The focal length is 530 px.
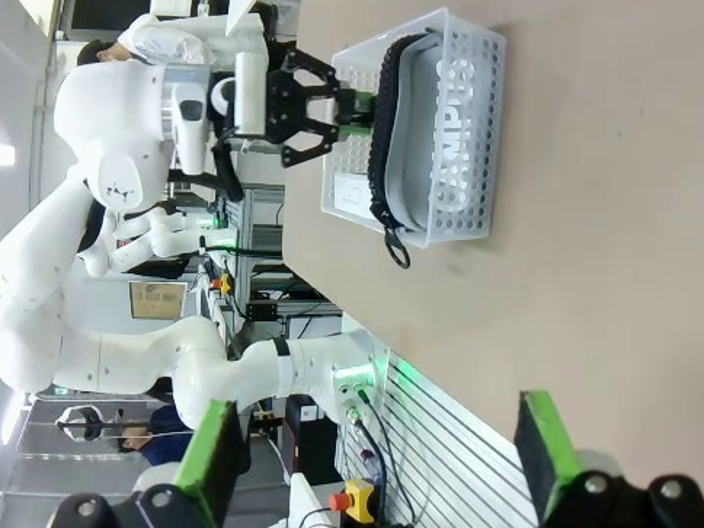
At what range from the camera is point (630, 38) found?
31.9 cm

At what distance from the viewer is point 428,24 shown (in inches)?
17.84

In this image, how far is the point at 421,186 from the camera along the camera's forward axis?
48.3 centimetres

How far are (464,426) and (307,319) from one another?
1.982 m

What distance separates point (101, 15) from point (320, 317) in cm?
488.7

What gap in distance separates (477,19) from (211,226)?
7.730 ft

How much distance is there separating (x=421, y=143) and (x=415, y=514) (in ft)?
2.276

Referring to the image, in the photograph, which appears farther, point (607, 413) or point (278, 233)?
point (278, 233)

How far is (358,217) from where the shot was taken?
0.602 m

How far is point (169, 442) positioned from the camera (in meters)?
2.737

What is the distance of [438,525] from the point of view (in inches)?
31.82

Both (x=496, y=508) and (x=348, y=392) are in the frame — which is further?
(x=348, y=392)

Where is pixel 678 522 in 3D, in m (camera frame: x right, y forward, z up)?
(0.061, 0.076, -0.049)

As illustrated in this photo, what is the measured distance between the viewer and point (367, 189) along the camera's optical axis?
0.572 m

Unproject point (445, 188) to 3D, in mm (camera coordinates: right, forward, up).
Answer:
(83, 457, 67)

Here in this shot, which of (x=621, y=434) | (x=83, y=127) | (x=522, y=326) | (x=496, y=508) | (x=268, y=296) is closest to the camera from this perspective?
(x=621, y=434)

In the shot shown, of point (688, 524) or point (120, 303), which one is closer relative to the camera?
point (688, 524)

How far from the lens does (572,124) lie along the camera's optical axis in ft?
1.252

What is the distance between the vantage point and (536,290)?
0.426m

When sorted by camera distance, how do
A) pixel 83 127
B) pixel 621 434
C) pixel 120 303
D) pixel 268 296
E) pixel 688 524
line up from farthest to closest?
pixel 120 303 → pixel 268 296 → pixel 83 127 → pixel 621 434 → pixel 688 524

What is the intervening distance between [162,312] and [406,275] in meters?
2.899

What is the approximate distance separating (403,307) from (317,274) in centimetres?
32.6

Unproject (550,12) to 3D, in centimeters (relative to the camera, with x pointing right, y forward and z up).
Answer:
(17.1, 39.3, 21.5)
